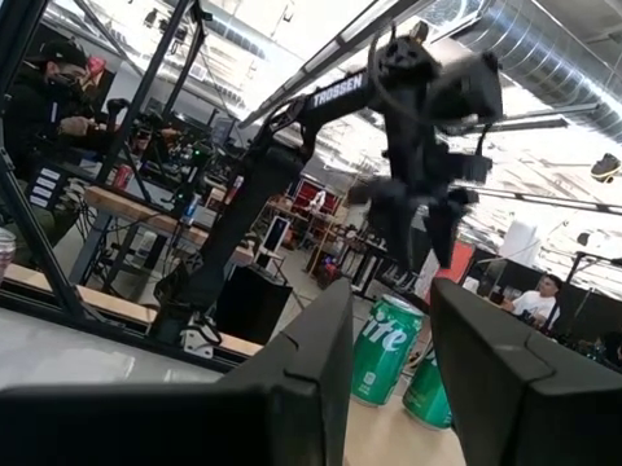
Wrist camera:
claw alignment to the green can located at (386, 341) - right: 0.04 m / down: 0.23 m
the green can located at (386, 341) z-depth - 0.48 m
